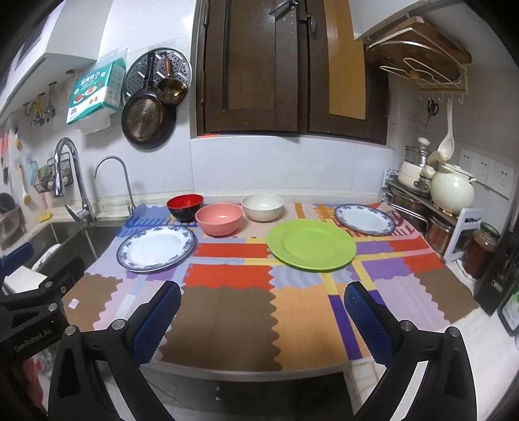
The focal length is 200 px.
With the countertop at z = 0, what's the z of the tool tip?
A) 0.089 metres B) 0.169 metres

B

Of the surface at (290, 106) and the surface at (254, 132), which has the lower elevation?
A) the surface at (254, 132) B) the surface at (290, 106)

A

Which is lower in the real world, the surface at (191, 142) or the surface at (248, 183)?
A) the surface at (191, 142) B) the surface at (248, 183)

B

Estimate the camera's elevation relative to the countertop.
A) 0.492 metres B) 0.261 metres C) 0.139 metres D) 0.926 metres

B

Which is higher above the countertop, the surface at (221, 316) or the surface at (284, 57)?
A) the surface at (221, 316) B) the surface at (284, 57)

B

